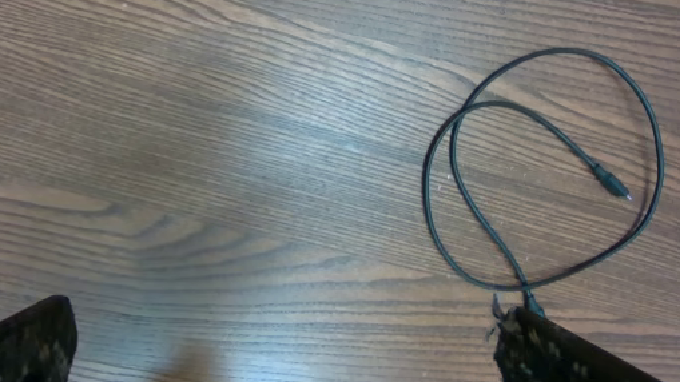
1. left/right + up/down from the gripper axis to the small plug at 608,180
Right by 258 millimeters / down by 91 millimeters.
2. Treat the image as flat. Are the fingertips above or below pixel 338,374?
Above.
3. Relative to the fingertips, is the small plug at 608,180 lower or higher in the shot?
Higher.
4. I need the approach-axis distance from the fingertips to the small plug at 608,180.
243 millimeters.
